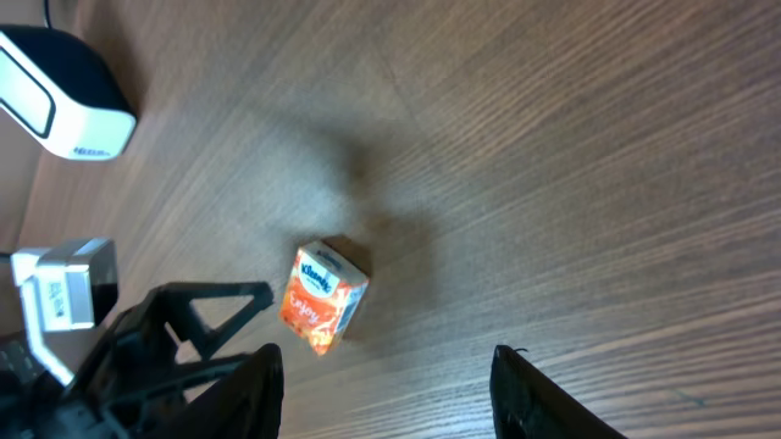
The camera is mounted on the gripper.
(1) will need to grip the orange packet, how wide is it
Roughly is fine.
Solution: approx. 53 mm
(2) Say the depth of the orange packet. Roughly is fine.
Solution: approx. 282 mm
